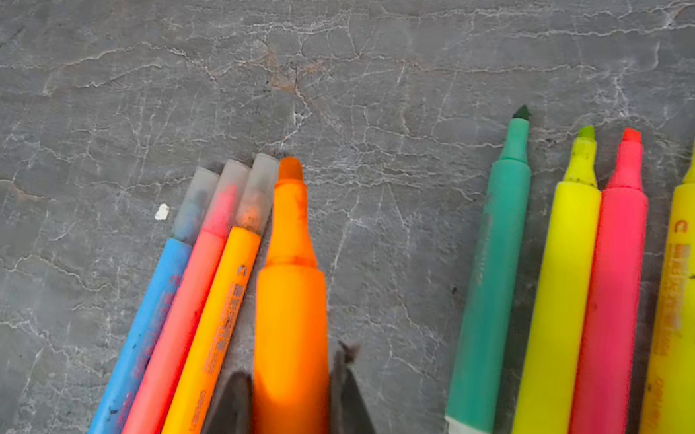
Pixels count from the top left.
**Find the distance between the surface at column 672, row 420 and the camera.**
16.0 cm

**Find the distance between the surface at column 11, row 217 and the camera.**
25.6 cm

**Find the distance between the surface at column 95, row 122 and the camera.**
26.1 cm

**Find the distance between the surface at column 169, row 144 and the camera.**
24.4 cm

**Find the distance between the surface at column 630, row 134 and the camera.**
18.7 cm

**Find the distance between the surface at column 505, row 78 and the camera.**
21.2 cm

